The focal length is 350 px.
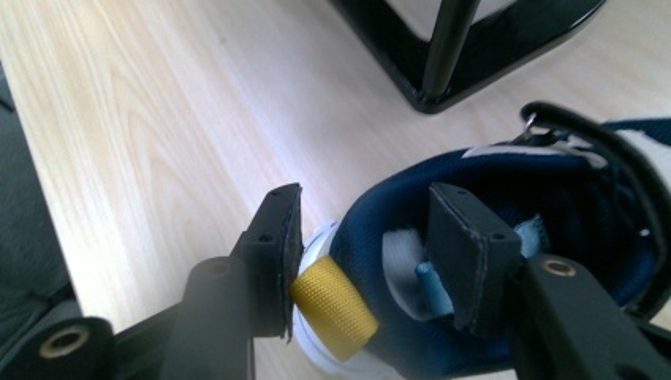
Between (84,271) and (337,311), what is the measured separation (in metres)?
0.191

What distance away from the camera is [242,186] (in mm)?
211

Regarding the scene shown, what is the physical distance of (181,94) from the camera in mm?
237

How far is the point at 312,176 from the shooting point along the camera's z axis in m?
0.209

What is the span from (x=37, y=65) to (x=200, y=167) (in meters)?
0.163

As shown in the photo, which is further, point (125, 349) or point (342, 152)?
point (342, 152)

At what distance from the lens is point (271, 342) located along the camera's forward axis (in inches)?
7.10

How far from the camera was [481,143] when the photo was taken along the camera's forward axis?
0.679 ft

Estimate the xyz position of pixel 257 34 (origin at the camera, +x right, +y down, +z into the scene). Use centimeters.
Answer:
(-5.6, -11.2, 24.7)

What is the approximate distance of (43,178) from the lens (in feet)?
0.736

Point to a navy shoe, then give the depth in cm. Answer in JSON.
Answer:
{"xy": [553, 206], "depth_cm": 11.7}

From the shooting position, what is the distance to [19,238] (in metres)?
0.323

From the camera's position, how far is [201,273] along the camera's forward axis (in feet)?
0.221

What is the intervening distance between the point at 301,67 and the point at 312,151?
0.209 feet

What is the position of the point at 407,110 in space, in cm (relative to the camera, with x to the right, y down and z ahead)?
(4.6, -5.0, 21.8)

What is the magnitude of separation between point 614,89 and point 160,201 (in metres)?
0.288

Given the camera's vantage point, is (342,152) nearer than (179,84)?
Yes

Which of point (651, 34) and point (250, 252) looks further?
point (651, 34)
